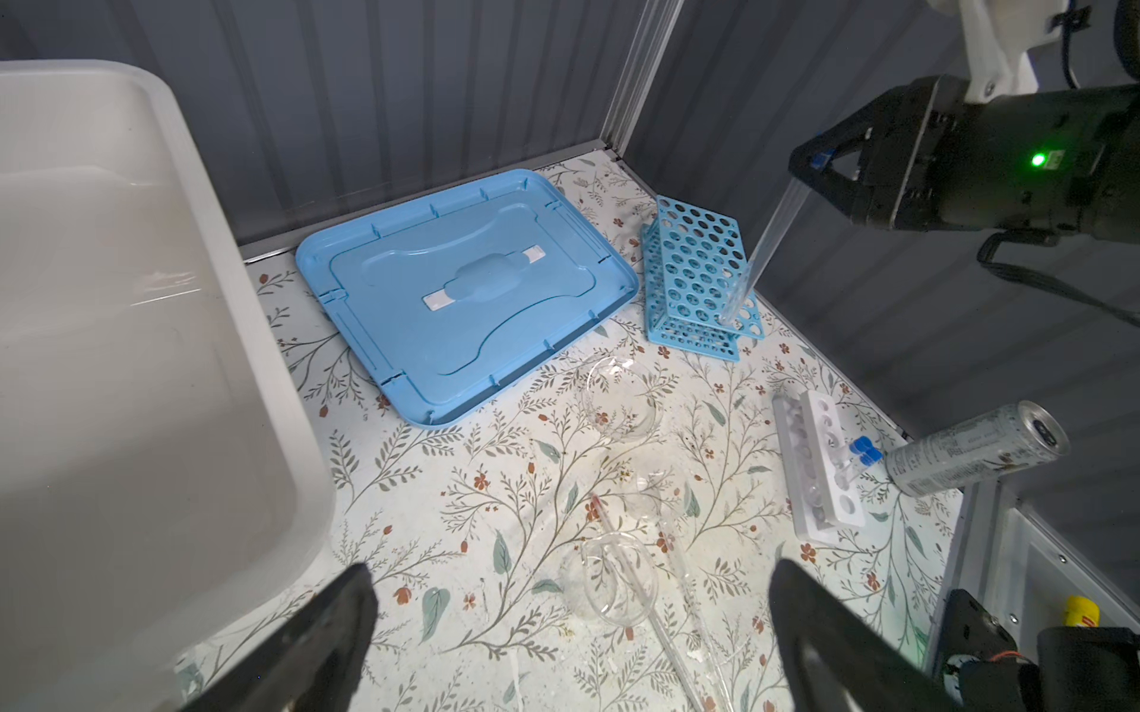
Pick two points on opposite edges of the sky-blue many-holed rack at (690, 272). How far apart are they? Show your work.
Real span ≈ 20.4 cm
Edge pixels: (700, 208), (705, 355)
Span in pixels = √((705 − 700)² + (355 − 208)²) = 147 px
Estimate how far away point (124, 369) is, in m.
0.315
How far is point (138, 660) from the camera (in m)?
0.127
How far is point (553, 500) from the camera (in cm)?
36.8
